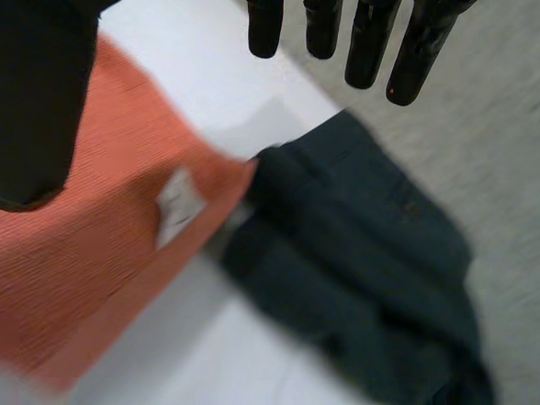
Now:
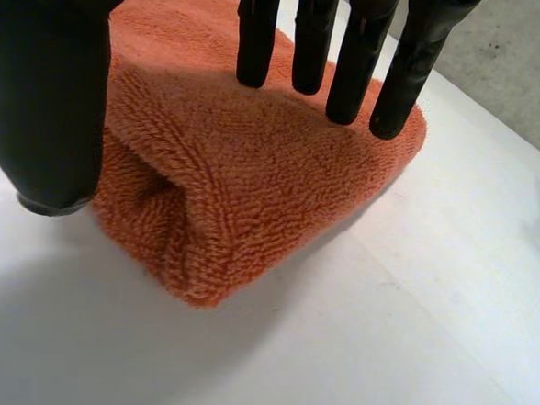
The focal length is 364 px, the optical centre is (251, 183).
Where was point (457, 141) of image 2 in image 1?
[186, 55]
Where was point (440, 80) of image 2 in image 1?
[227, 6]
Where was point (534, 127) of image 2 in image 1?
[309, 60]
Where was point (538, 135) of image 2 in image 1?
[312, 68]
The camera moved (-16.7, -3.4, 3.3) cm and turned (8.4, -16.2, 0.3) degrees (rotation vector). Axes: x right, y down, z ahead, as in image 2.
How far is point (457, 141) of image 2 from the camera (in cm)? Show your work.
Same point in image 1: (186, 55)
Lens distortion: small
Corrected for the turn = (186, 55) rotated by (-8.4, 16.2, -0.3) degrees = (290, 114)
Disparity in x = 290 - 457 = -167 px
Pixels from centre = 290 - 251 = 39 px
Depth = (focal length · move right - pixels from centre · move ahead) / disparity = (364 · (-16.7) - 39 · 3.3) / (-167) = (-6078.8 - 128.7) / (-167) = -6207.5 / (-167) = 37.2 cm
